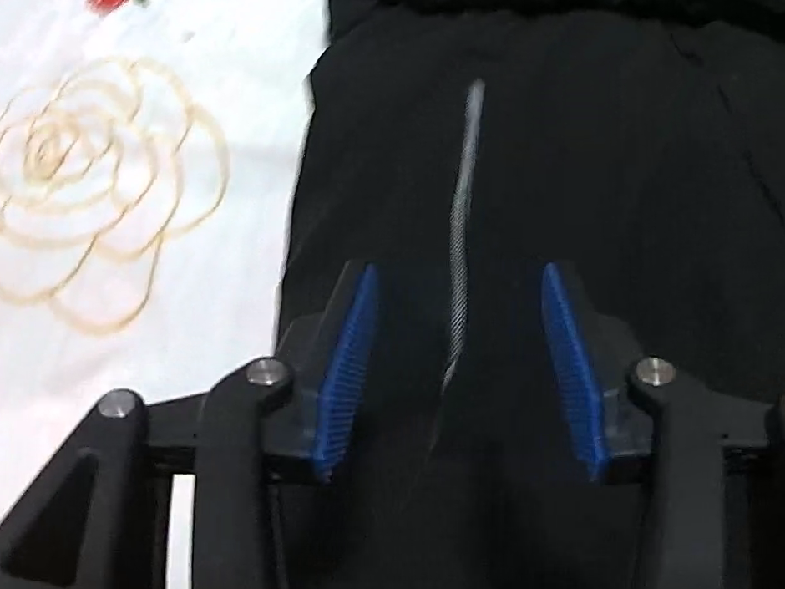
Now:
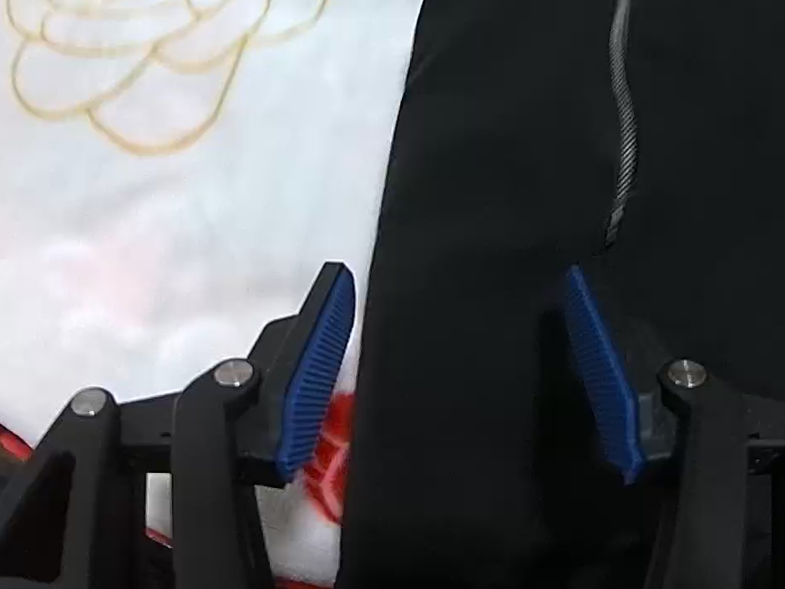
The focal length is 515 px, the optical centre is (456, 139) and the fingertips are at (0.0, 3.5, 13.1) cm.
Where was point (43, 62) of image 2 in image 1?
[6, 250]
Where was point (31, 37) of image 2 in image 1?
out of view
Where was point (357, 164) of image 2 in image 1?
[255, 338]
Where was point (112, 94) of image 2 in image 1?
[65, 282]
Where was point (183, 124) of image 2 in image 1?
[122, 307]
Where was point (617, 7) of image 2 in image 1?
[459, 179]
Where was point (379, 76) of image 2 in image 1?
[268, 260]
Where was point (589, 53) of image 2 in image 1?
[431, 230]
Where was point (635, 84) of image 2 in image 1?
[473, 253]
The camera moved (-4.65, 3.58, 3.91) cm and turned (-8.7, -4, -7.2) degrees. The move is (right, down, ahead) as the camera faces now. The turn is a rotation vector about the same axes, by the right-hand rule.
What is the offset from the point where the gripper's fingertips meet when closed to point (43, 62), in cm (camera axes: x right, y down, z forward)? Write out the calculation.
In image 1: (6, 250)
Lens distortion: too large to triangulate
Depth ≈ 18.4 cm
Right of the camera ≈ -19.6 cm
Down from the camera ≈ -3.7 cm
Offset = (right, down, depth) − fingertips = (-19.6, -3.7, 18.4) − (0.0, 3.5, 13.1) = (-19.6, -7.2, 5.3) cm
Between the fingers? no
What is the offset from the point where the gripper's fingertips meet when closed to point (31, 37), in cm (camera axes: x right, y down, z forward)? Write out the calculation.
In image 1: out of view, so can't triangulate
Depth ≈ 18.8 cm
Right of the camera ≈ -21.3 cm
Down from the camera ≈ -5.1 cm
Offset = (right, down, depth) − fingertips = (-21.3, -5.1, 18.8) − (0.0, 3.5, 13.1) = (-21.3, -8.6, 5.7) cm
Between the fingers? no
